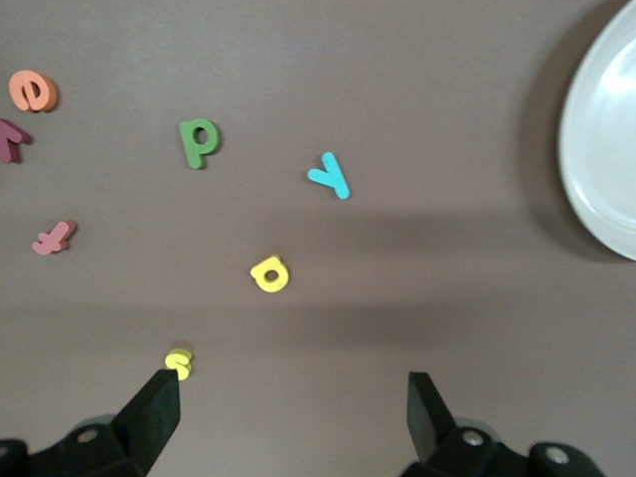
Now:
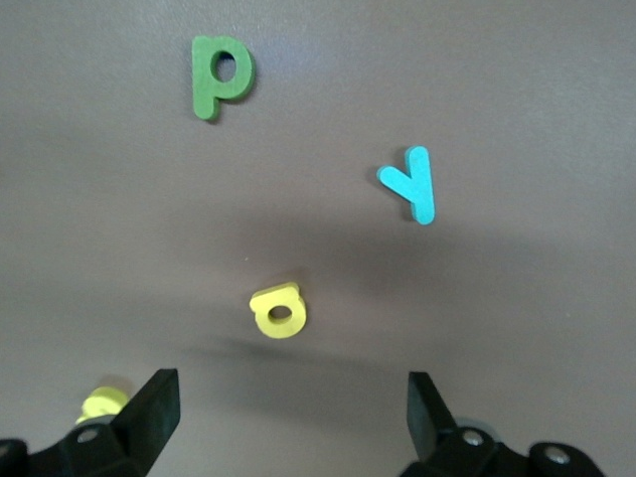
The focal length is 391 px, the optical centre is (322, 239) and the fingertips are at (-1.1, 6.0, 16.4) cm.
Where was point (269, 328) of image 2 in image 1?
[266, 286]
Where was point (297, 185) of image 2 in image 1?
[262, 194]
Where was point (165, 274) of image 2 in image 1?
[195, 266]
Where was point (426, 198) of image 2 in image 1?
[340, 183]
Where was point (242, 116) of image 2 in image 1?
[218, 160]
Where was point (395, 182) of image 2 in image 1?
[319, 177]
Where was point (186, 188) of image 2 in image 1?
[196, 211]
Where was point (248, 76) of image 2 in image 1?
[215, 138]
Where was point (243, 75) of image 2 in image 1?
[212, 138]
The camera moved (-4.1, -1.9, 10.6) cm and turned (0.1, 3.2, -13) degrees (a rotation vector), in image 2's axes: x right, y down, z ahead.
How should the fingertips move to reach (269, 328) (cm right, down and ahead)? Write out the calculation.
Same point in image 1: (266, 286)
Lens distortion: small
With the camera's turn undone = (266, 286) rotated by (-0.1, -3.2, 13) degrees = (234, 271)
Shift in y = 271 - 328 = -57 px
Pixels from centre = 271 - 239 = 32 px
Depth = (focal length * move down - pixels from centre * move ahead) / shift = (391 * (-1.9) - 32 * 10.6) / (-57) = (-742.9 - 339.2) / (-57) = -1082.1 / (-57) = 19.0 cm
Right of the camera = (x - centre x) * depth / focal length = (269 - 322) * 19.0 / 391 = -2.6 cm
Down from the camera = (y - centre y) * depth / focal length = (328 - 239) * 19.0 / 391 = 4.3 cm
Offset = (right, down, depth) - fingertips = (-2.6, 4.3, 19.0) - (-1.1, 6.0, 16.4) = (-1.5, -1.7, 2.6) cm
Between the fingers? no
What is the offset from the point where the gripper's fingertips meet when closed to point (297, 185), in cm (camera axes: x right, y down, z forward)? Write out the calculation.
Same point in image 1: (262, 194)
Lens distortion: small
With the camera's turn undone = (262, 194) rotated by (-0.1, -3.2, 13) degrees = (251, 179)
Shift in x = 251 - 297 = -46 px
Pixels from centre = 251 - 322 = -71 px
Depth = (focal length * move right - pixels from centre * move ahead) / shift = (391 * (-4.1) - (-71) * 10.6) / (-46) = (-1603.1 - (-752.6)) / (-46) = -850.5 / (-46) = 18.5 cm
Right of the camera = (x - centre x) * depth / focal length = (297 - 322) * 18.5 / 391 = -1.2 cm
Down from the camera = (y - centre y) * depth / focal length = (185 - 239) * 18.5 / 391 = -2.6 cm
Offset = (right, down, depth) - fingertips = (-1.2, -2.6, 18.5) - (-1.1, 6.0, 16.4) = (-0.1, -8.6, 2.1) cm
Between the fingers? no
